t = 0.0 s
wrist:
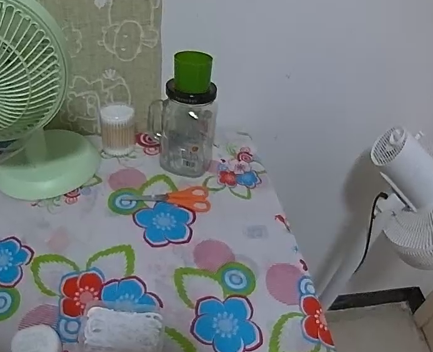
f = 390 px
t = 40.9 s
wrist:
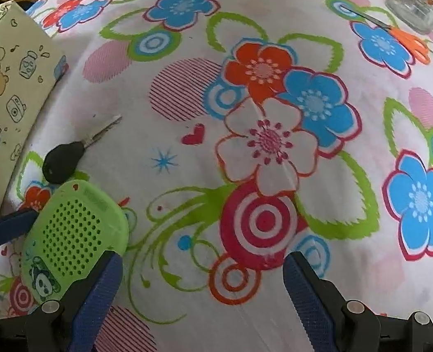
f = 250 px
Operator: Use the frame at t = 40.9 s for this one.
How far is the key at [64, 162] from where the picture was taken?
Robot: The key at [64, 162] sits about 164 millimeters away.
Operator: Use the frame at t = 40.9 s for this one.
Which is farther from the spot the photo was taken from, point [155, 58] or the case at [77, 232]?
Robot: I think point [155, 58].
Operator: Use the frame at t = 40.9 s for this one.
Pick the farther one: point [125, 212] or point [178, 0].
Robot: Point [178, 0], by depth.
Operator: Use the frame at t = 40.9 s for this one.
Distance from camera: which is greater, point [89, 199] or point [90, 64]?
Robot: Point [90, 64].
